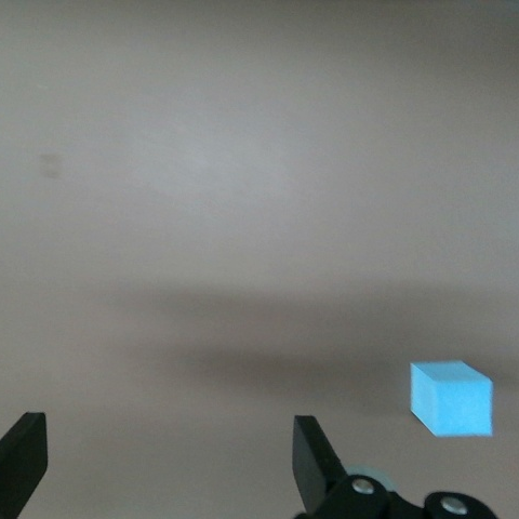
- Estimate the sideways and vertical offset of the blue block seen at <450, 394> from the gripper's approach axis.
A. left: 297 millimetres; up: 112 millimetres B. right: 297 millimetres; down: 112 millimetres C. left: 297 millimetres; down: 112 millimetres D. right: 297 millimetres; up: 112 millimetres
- B.
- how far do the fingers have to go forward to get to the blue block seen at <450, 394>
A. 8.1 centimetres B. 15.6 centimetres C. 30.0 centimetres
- C.
